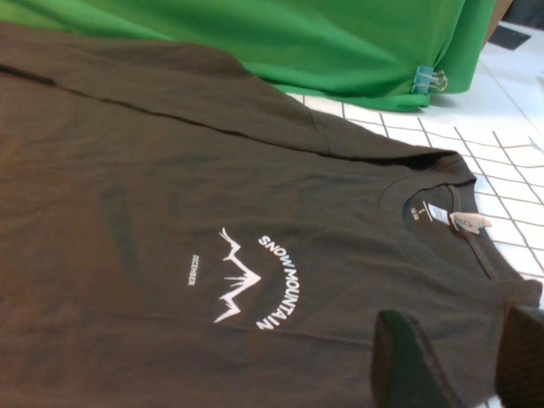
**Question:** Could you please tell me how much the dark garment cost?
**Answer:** I'm sorry, but the photo doesn't show what it cost.

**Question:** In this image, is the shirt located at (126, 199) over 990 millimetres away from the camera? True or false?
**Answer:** false

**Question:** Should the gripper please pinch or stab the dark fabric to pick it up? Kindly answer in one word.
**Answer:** Pinch

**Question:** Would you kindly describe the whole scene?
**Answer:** A dark garment with a white printed design lies spread out over a white surface with a grid of dark lines. Behind it hangs bright green material with a clip near its lower edge, and dark, blurry gripper fingers reach in at the bottom right.

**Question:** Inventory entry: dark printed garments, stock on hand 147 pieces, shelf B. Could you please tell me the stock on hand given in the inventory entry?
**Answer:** 147 pieces

